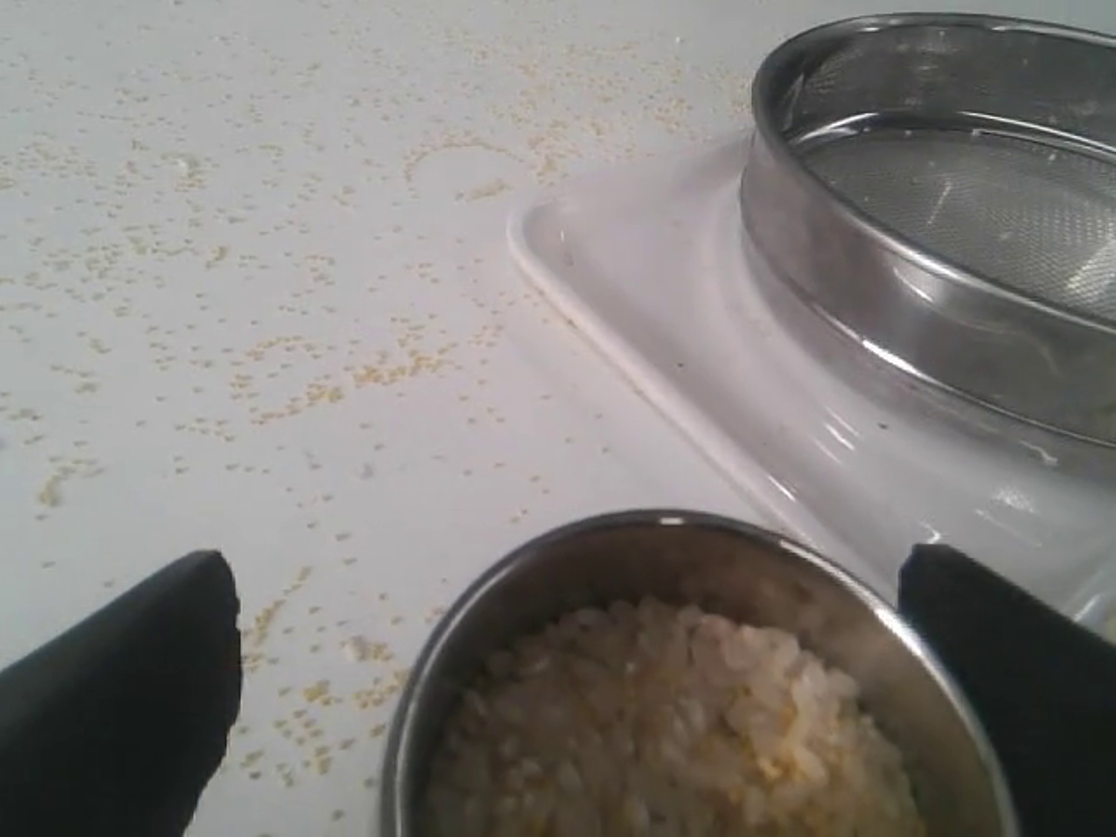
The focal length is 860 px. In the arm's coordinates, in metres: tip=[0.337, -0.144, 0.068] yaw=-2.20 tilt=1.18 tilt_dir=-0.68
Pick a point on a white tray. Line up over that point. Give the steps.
White tray: pixel (633, 251)
Spot straight below the gripper: (567, 608)
Offset right in the picture ≈ 0.032 m
Offset up in the picture ≈ 0.169 m
Picture right, in the arm's axes = (cos(yaw), sin(yaw)) = (cos(-2.20), sin(-2.20)) = (-0.589, -0.808)
Picture up, in the arm's axes = (-sin(yaw), cos(yaw)) = (0.808, -0.589)
Move = offset right * picture right + offset up * picture up = 0.032 * (-0.589, -0.808) + 0.169 * (0.808, -0.589) = (0.118, -0.125) m
Target = tip + move = (0.337, -0.144) + (0.118, -0.125) = (0.455, -0.269) m
Distance to move = sqrt(0.118^2 + (-0.125)^2) = 0.172 m
Lined up before the move (within 0.02 m)? 0.172 >= 0.02, so no
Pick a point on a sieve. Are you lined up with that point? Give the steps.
Sieve: pixel (928, 187)
Spot straight below the gripper: (567, 608)
Offset right in the picture ≈ 0.143 m
Offset up in the picture ≈ 0.215 m
Picture right, in the arm's axes = (cos(yaw), sin(yaw)) = (cos(-2.20), sin(-2.20)) = (-0.589, -0.808)
Picture up, in the arm's axes = (-sin(yaw), cos(yaw)) = (0.808, -0.589)
Move = offset right * picture right + offset up * picture up = 0.143 * (-0.589, -0.808) + 0.215 * (0.808, -0.589) = (0.089, -0.242) m
Target = tip + move = (0.337, -0.144) + (0.089, -0.242) = (0.426, -0.386) m
Distance to move = sqrt(0.089^2 + (-0.242)^2) = 0.258 m
Lined up (within 0.02 m)? 0.258 >= 0.02, so no
